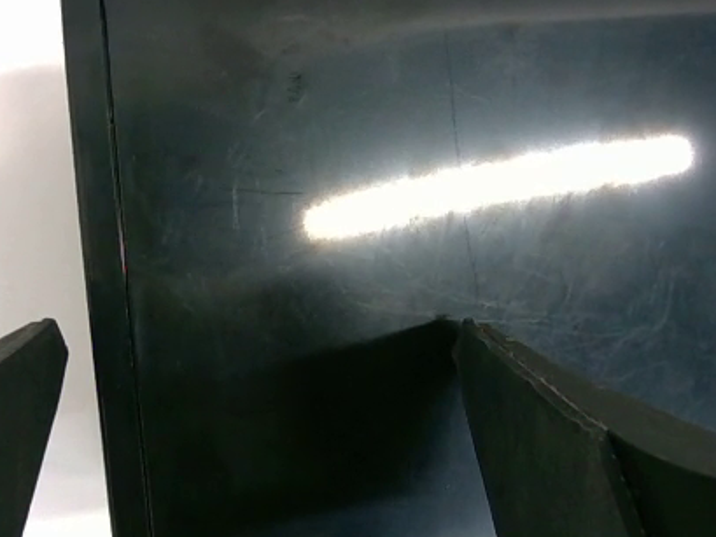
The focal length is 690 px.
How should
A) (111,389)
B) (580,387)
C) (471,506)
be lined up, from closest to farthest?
(580,387)
(111,389)
(471,506)

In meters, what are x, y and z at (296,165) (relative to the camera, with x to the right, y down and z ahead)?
(-0.013, -0.022, 0.142)

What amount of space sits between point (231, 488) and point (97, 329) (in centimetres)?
4.4

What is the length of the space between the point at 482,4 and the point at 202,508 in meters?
0.12

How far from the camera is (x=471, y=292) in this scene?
0.508 ft

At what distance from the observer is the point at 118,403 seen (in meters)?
0.14

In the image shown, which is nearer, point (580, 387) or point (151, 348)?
point (580, 387)

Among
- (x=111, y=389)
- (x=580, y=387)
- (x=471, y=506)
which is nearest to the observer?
(x=580, y=387)

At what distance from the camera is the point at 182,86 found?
0.442 ft

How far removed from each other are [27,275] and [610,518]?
10.99 inches

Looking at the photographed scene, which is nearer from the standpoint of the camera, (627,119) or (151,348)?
(151,348)

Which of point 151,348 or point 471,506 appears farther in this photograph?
point 471,506

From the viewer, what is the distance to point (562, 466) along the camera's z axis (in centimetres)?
10.0

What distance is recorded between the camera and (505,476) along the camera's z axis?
125mm

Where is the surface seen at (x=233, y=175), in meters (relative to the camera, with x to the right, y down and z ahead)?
(-0.026, -0.019, 0.139)

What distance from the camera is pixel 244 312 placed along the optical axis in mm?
142

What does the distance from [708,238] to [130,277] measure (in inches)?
5.21

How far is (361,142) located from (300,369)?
5.0 cm

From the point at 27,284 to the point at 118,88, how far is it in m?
0.20

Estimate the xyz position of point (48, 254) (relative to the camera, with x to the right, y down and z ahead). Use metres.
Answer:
(-0.141, -0.006, 0.299)

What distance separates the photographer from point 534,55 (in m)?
0.15

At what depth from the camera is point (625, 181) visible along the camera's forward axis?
16.2 centimetres

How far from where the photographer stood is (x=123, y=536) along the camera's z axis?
0.14 m
